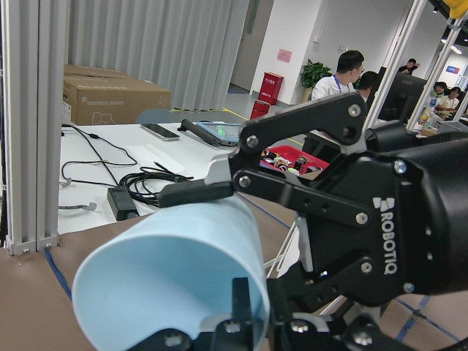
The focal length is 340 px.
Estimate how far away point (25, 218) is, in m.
0.481
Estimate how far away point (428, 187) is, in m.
0.149
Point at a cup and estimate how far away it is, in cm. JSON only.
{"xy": [161, 276], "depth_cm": 18.3}
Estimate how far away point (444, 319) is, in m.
0.626
